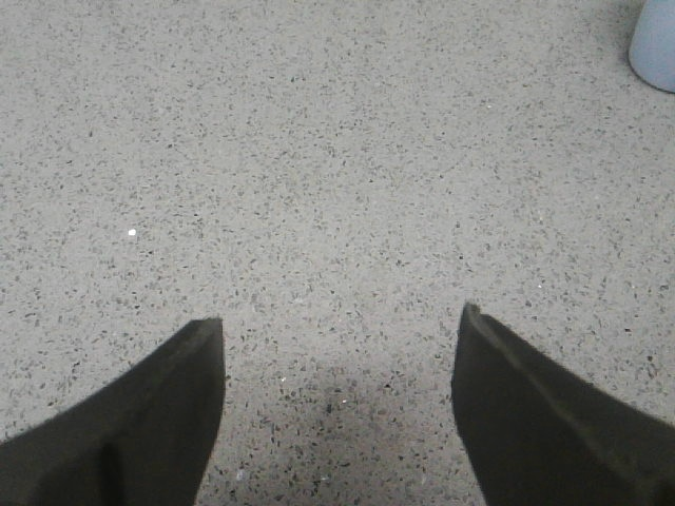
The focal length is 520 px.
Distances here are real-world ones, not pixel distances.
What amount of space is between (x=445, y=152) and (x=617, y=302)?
0.401ft

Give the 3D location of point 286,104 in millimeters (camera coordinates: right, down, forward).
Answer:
(-33, -79, 326)

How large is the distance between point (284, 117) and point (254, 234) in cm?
8.3

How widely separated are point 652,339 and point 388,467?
145 mm

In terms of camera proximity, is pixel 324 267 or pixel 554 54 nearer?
pixel 324 267

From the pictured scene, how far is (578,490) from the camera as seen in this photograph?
2.78 inches

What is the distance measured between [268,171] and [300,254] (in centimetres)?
5.7

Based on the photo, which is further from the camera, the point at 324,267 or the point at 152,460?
the point at 324,267

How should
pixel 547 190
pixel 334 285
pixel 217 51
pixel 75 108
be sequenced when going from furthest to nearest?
pixel 217 51
pixel 75 108
pixel 547 190
pixel 334 285

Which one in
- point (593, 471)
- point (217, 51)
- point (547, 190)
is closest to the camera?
point (593, 471)

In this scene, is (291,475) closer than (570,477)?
No

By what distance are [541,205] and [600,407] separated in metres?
0.234

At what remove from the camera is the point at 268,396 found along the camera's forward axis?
241mm

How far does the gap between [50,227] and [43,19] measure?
170mm

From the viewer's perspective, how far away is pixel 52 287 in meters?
0.265

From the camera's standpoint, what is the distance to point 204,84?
0.333 metres

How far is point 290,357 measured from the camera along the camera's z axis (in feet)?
0.818

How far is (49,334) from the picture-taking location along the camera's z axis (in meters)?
0.253

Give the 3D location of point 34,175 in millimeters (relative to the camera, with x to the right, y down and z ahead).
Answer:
(-173, -31, 297)

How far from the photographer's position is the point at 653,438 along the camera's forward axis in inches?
2.69

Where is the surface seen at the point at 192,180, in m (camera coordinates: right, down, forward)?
(-0.084, -0.028, 0.297)

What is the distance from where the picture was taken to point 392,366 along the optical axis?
24.8 cm

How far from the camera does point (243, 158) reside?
0.305m
